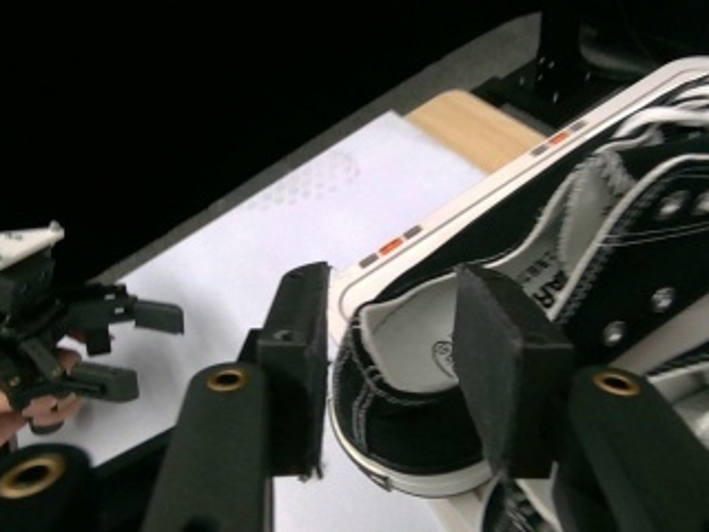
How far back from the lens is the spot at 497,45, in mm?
Approximately 1305 mm.
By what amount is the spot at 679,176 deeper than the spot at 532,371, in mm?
Something like 57 mm.
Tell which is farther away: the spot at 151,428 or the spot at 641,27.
The spot at 641,27 is the more distant one.
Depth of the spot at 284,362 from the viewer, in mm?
I'd say 74 mm.
